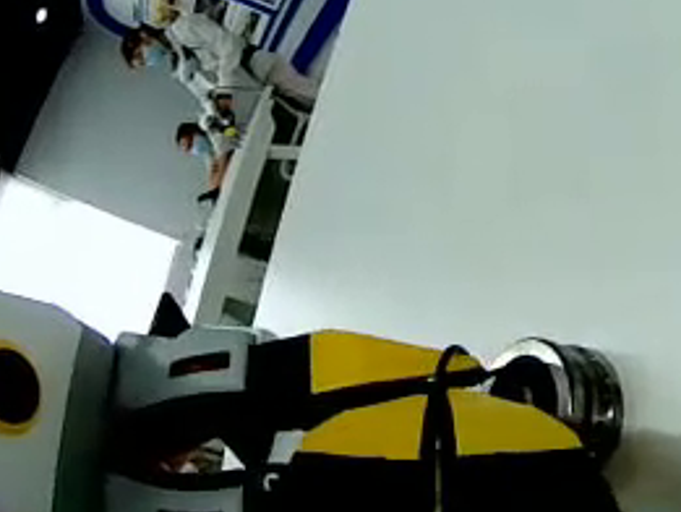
[INFO] range to point column 69, row 108: 3.962 m
[INFO] range to point column 58, row 361: 0.160 m
[INFO] range to point column 251, row 129: 2.089 m
[INFO] range to point column 677, row 372: 0.112 m
[INFO] range to point column 332, row 181: 0.510 m
[INFO] range to point column 369, row 32: 0.574 m
[INFO] point column 570, row 189 range from camera: 0.172 m
[INFO] point column 369, row 32 ↔ point column 58, row 361 distance: 0.515 m
